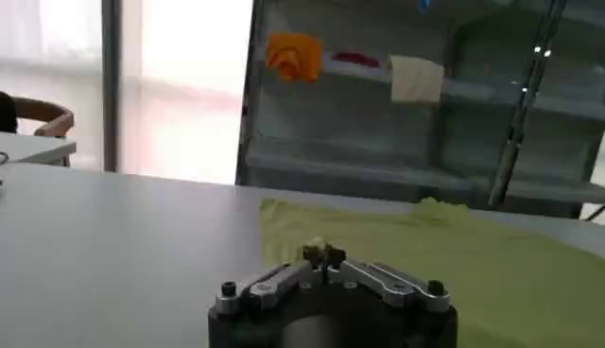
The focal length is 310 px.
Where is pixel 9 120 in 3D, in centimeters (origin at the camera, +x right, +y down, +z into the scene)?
(-126.0, -24.5, 133.0)

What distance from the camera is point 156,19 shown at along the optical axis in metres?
1.483

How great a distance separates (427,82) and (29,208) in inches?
45.17

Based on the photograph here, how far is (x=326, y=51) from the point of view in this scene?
4.671 feet

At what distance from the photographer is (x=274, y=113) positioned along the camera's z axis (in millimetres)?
1436

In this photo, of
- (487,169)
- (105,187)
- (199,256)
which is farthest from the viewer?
(487,169)

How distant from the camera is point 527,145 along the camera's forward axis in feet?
5.503

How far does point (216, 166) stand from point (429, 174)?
3.474ft

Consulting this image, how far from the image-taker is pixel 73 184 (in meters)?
0.463

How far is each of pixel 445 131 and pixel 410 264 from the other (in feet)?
4.160

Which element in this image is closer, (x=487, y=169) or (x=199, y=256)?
(x=199, y=256)

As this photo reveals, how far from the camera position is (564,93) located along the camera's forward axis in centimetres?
161.7

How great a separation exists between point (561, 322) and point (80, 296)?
44.1cm

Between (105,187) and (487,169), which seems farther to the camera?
(487,169)

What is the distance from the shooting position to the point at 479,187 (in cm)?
122.1

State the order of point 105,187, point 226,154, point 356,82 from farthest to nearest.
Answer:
point 226,154, point 356,82, point 105,187

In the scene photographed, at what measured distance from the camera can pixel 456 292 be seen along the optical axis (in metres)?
0.333

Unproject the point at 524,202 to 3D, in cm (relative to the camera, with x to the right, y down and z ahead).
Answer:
(124.0, 14.1, 173.8)

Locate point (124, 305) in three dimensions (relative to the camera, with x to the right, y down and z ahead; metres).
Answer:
(-0.142, 0.102, 0.245)

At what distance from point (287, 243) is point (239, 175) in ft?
2.172

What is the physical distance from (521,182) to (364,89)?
2.765ft

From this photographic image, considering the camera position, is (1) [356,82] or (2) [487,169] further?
(1) [356,82]

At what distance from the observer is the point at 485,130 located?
126.0cm
